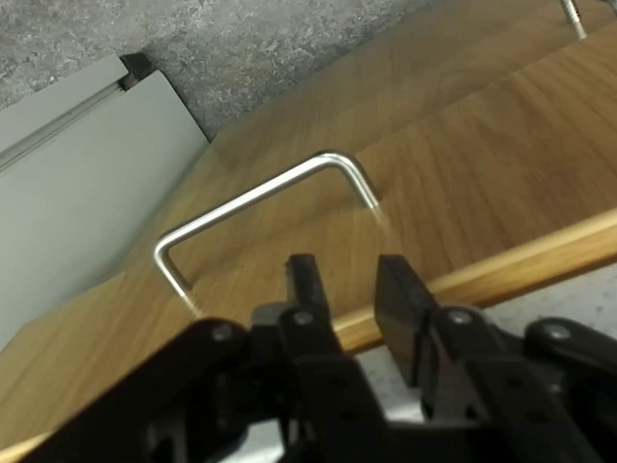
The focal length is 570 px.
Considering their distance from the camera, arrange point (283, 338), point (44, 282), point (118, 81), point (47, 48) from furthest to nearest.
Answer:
point (47, 48)
point (118, 81)
point (44, 282)
point (283, 338)

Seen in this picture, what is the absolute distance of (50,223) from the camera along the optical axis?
57.1cm

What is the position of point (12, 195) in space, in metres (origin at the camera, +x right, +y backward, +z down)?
(-0.295, -0.540, -0.036)

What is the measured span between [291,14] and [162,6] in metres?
0.23

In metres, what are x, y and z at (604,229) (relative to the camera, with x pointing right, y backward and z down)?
(0.080, -0.167, -0.001)

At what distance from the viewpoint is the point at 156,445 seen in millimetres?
92

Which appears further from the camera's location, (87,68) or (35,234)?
(87,68)

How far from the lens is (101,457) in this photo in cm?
8.4

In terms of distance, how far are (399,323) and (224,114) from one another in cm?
94.6

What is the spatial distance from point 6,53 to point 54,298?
28.66 inches

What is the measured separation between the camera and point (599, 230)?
167 mm

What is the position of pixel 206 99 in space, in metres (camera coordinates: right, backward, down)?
(-0.189, -1.040, -0.245)

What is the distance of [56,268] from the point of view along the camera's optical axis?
21.59 inches

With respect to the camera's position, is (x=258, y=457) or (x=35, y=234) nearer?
(x=258, y=457)

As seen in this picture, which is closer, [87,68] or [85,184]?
[85,184]

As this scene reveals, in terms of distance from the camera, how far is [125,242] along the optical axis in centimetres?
67.4

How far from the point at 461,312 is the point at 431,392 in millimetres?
19

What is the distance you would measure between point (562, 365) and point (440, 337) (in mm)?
23

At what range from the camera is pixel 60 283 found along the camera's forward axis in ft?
1.78

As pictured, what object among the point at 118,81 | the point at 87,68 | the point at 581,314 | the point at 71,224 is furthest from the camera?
the point at 118,81

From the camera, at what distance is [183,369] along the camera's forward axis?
106 millimetres

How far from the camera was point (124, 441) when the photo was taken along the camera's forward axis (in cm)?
8.8

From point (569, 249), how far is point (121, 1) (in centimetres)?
98.9
